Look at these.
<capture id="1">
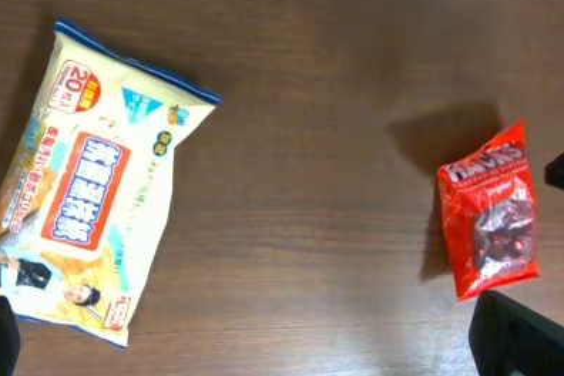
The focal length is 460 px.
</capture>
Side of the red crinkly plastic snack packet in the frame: right.
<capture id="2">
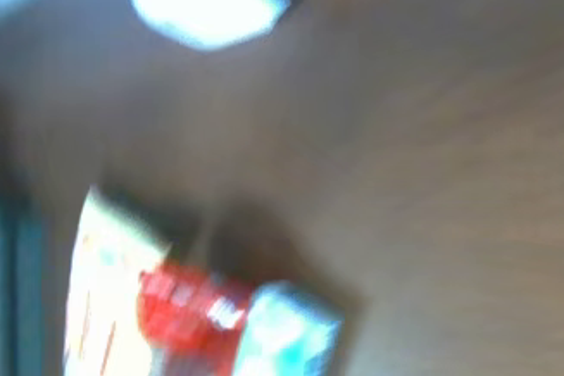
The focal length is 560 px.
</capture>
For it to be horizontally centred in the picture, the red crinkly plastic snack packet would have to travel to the right.
